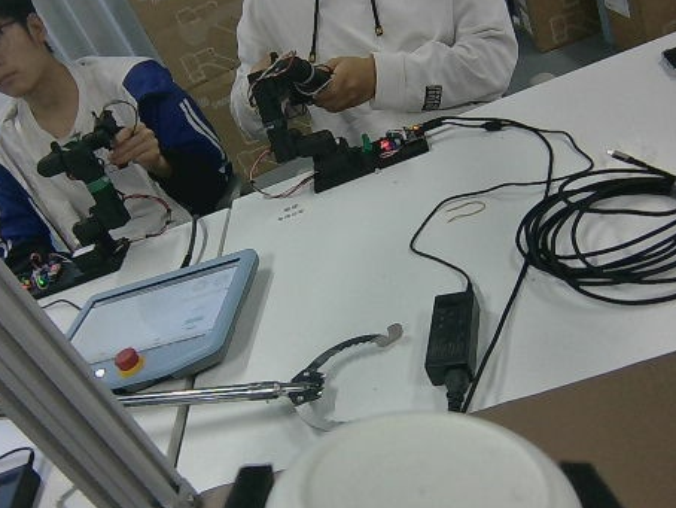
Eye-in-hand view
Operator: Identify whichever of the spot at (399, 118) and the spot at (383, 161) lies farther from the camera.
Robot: the spot at (399, 118)
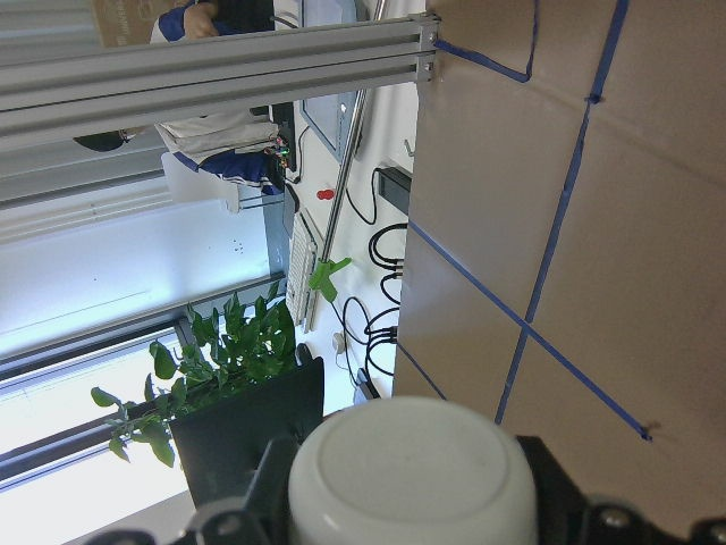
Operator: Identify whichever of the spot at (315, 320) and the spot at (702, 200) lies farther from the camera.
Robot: the spot at (315, 320)
